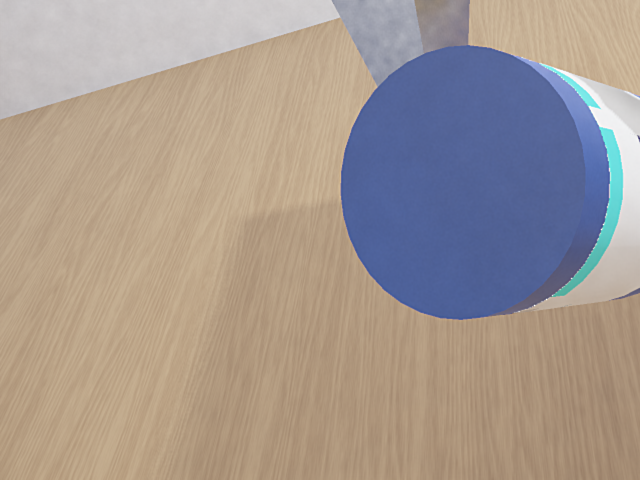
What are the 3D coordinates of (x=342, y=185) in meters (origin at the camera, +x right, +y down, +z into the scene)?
(0.006, -0.014, 0.272)

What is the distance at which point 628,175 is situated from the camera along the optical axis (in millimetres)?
258

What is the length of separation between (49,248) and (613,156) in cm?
262.8

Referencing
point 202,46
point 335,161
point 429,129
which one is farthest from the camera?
point 202,46

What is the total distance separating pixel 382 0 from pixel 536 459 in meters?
1.462

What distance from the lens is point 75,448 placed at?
2.040 metres

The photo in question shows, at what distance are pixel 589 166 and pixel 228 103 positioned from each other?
304.5 centimetres

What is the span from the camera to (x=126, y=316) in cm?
238.5

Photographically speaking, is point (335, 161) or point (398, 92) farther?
point (335, 161)

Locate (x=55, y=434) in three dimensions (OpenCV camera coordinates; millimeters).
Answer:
(-509, 375, 2094)

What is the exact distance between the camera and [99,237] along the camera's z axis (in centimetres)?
274.0

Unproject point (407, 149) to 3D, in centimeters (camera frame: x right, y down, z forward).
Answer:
(2.1, -2.2, 26.1)

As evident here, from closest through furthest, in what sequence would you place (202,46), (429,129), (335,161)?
1. (429,129)
2. (335,161)
3. (202,46)

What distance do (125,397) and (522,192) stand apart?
6.436 ft

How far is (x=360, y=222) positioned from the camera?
0.881ft

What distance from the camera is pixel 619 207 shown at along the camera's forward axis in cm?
25.4

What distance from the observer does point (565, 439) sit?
5.601 feet

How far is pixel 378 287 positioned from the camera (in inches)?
86.85

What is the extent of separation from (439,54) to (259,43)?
340.3 centimetres

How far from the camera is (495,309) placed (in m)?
0.248

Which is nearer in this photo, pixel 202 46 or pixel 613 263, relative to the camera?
pixel 613 263

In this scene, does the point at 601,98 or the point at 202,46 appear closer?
the point at 601,98

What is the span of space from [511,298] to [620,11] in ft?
9.651
